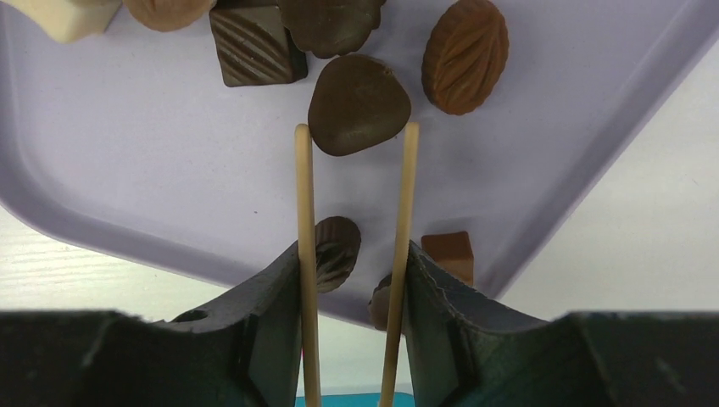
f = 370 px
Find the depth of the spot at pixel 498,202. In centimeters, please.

Maybe 15.4 cm.

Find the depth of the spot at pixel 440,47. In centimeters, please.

Maybe 11.3 cm.

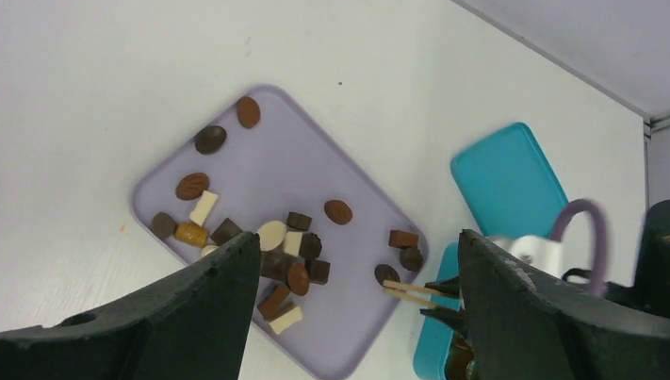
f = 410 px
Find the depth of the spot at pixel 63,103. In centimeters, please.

Maybe 41.6 cm.

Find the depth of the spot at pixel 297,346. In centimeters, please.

Maybe 44.4 cm.

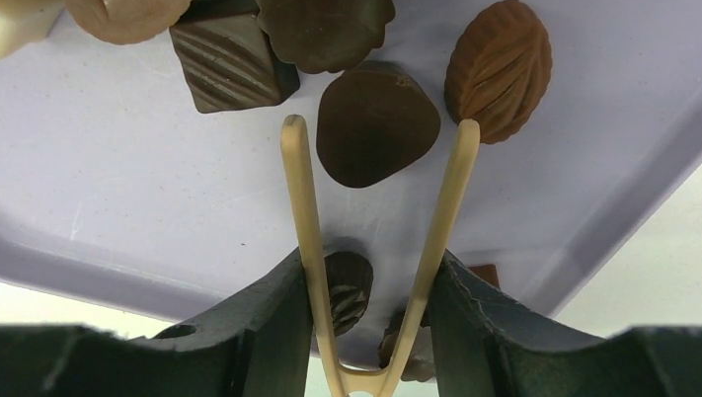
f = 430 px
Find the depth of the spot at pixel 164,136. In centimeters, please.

Maybe 13.2 cm.

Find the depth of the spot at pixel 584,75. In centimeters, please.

Maybe 11.5 cm.

